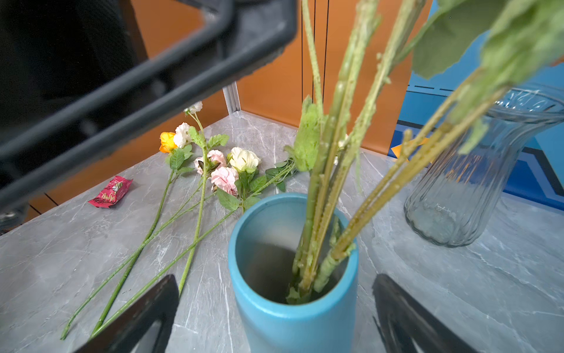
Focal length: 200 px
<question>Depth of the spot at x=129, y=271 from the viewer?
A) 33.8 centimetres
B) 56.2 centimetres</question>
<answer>A) 33.8 centimetres</answer>
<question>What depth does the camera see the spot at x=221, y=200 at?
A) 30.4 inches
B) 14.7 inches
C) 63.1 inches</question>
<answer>B) 14.7 inches</answer>
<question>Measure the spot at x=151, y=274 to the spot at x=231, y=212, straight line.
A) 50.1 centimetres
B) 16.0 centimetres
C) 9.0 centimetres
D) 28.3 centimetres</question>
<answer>B) 16.0 centimetres</answer>
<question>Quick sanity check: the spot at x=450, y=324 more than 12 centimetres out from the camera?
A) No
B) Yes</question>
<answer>B) Yes</answer>
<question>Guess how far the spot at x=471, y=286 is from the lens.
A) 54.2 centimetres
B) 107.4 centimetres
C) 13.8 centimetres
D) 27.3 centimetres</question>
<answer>D) 27.3 centimetres</answer>
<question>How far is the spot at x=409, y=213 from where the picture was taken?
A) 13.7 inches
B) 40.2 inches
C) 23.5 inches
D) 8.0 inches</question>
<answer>A) 13.7 inches</answer>
